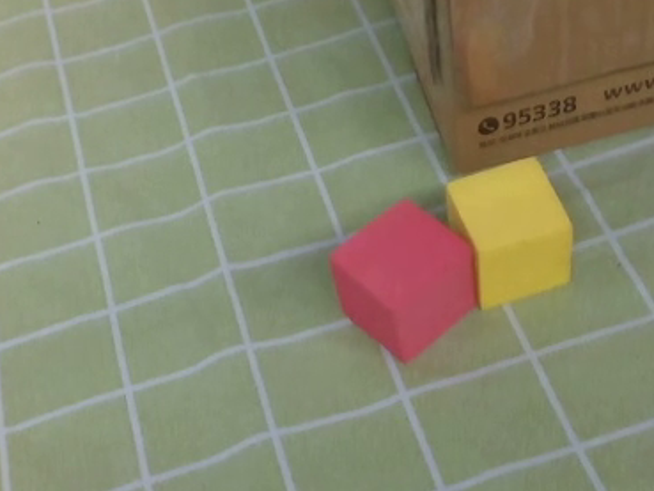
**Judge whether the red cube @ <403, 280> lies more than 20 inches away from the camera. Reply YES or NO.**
NO

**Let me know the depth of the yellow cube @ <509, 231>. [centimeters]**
39.7

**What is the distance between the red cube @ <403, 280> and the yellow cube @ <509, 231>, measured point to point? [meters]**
0.045

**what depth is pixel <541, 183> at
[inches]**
16.1

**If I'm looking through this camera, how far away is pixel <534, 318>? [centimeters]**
41.6

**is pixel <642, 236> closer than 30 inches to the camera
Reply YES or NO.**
YES

